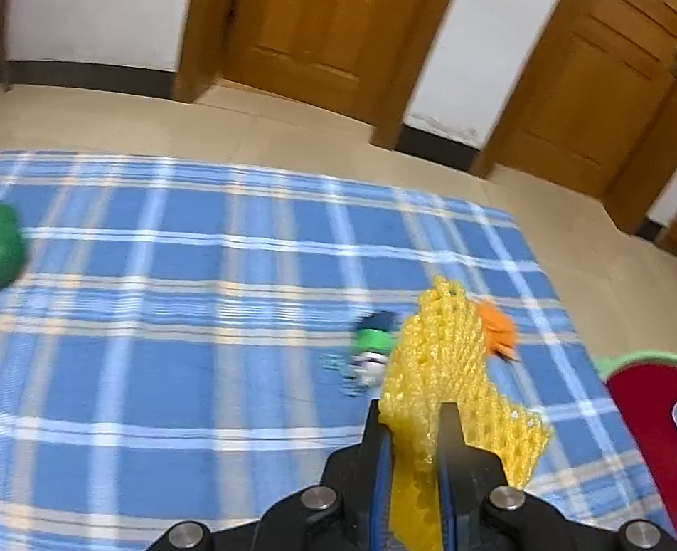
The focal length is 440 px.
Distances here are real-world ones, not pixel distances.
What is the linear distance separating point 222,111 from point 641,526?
74.37 inches

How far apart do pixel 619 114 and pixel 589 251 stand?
0.80m

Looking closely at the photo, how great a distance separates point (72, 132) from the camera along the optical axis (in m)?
1.39

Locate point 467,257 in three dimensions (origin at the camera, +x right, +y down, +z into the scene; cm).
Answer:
(11.0, -1.6, 36.5)

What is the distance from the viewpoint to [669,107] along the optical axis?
1.62 m

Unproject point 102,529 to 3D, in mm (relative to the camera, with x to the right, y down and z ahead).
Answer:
(-114, 110, 154)

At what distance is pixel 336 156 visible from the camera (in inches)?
64.33

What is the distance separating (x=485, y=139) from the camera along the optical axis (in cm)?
171.3

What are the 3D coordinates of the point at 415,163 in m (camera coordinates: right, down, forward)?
(0.308, -0.466, 1.751)

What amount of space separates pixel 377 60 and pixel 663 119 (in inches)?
57.31

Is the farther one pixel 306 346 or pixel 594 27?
pixel 594 27

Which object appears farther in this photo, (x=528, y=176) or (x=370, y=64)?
(x=528, y=176)

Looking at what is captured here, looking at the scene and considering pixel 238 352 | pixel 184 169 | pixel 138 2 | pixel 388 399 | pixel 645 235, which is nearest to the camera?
pixel 388 399

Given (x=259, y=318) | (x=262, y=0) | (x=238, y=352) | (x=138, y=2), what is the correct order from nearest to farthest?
(x=238, y=352) < (x=259, y=318) < (x=138, y=2) < (x=262, y=0)

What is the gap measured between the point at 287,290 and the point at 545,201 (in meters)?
1.89

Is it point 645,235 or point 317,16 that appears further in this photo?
point 645,235

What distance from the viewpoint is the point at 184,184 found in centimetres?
34.7

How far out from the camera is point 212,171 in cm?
36.9

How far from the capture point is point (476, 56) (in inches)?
58.05

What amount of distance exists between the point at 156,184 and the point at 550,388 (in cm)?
34.6

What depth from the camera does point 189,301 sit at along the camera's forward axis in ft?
0.86

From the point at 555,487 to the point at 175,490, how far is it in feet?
0.69

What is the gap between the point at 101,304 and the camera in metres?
0.24
